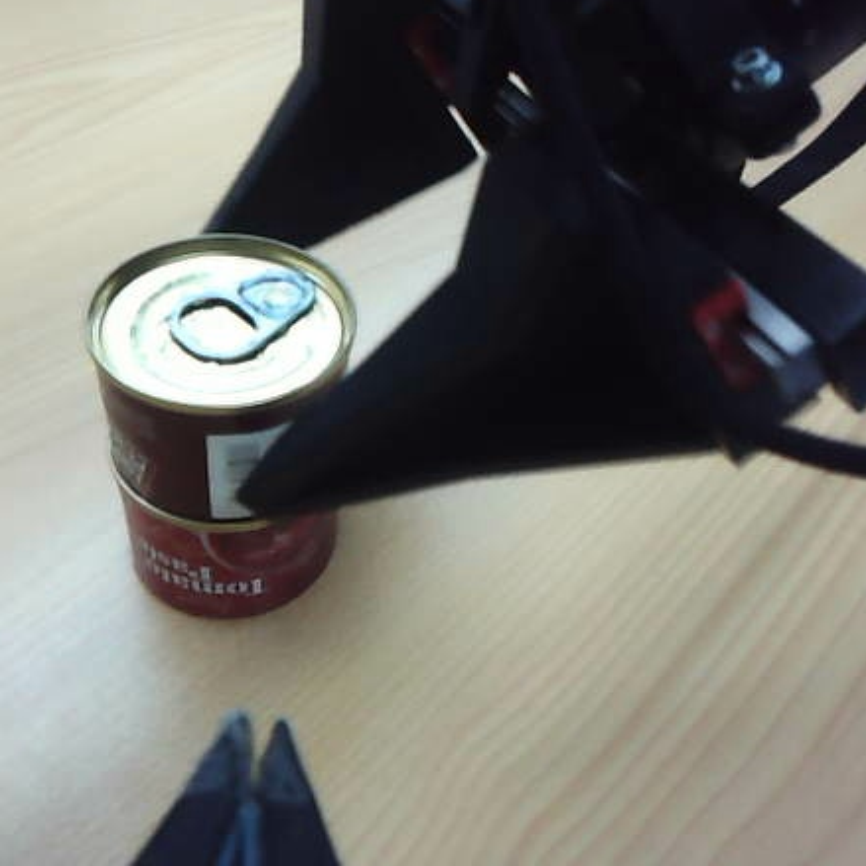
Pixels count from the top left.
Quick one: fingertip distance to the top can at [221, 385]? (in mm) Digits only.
88

